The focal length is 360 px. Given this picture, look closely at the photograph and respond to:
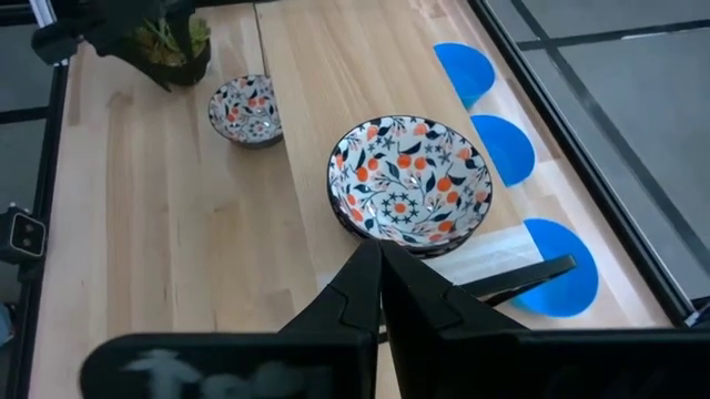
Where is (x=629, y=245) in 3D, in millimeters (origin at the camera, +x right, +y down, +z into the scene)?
(368, 61, 480)

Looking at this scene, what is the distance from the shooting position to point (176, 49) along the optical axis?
0.513 metres

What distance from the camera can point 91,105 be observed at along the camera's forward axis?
53.7 cm

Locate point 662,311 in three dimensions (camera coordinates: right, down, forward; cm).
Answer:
(38.1, 13.9, 44.2)

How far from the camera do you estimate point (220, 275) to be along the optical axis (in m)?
0.436

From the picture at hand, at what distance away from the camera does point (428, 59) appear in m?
0.416

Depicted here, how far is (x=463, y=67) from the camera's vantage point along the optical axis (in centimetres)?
59.6

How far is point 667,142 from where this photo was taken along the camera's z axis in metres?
1.725

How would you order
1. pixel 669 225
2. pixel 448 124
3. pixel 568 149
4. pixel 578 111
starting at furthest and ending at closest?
pixel 578 111, pixel 669 225, pixel 568 149, pixel 448 124

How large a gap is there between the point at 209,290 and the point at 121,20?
295 mm

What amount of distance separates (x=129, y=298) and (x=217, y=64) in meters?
0.380

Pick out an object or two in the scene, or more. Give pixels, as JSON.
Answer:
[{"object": "small green plant", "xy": [172, 44]}]

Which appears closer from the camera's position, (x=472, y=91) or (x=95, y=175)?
(x=95, y=175)

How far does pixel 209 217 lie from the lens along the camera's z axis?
0.468 meters

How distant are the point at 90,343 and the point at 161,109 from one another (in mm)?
330

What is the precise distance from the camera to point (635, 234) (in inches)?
18.97

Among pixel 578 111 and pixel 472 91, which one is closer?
pixel 472 91

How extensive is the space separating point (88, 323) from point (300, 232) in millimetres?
257
